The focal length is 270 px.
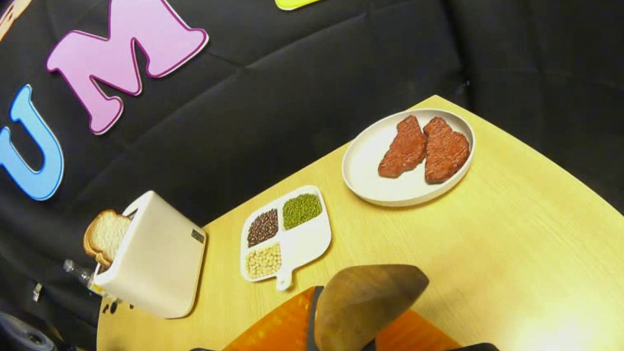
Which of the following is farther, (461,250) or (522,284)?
(461,250)

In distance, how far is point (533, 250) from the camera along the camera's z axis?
0.18 metres

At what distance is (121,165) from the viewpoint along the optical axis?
53.4 centimetres

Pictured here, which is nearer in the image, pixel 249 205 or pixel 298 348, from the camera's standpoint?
pixel 298 348

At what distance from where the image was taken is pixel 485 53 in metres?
0.56

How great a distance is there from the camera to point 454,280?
8.39 inches

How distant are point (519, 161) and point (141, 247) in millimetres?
568

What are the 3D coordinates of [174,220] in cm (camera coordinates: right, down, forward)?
(-26.6, 9.6, 45.0)

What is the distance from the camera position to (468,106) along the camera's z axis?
2.360 feet

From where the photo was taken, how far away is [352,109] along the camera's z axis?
0.63m

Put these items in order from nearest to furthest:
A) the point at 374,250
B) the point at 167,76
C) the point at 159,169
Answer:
the point at 374,250
the point at 167,76
the point at 159,169

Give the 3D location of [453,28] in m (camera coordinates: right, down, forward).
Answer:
(0.395, -0.487, 0.569)

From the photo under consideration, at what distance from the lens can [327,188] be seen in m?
0.43

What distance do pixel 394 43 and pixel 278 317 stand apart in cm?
68.0

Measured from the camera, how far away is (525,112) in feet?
1.92

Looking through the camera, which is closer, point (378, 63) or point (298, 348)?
point (298, 348)

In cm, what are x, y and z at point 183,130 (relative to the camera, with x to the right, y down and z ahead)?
(-29.5, -11.4, 54.7)

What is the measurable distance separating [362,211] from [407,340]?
0.913 feet

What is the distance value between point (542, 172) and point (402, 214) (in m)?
0.20

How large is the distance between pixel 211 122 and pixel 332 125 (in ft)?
0.95

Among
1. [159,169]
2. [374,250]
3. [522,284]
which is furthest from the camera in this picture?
[159,169]

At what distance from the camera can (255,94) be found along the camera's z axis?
1.814 ft

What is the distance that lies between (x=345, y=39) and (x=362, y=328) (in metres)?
0.62
